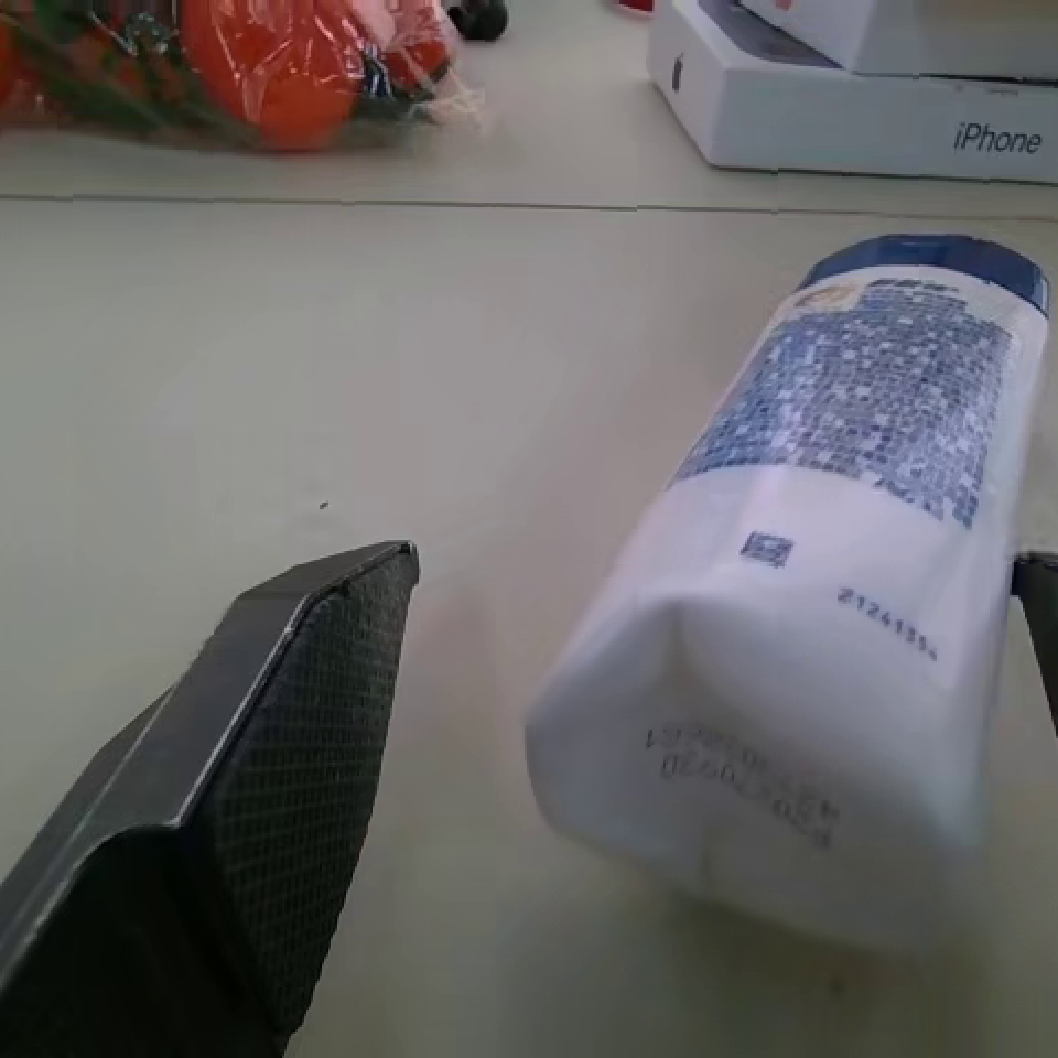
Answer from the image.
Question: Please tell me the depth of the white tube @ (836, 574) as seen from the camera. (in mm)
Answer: 80

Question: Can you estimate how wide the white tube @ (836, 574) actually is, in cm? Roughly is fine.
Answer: 4

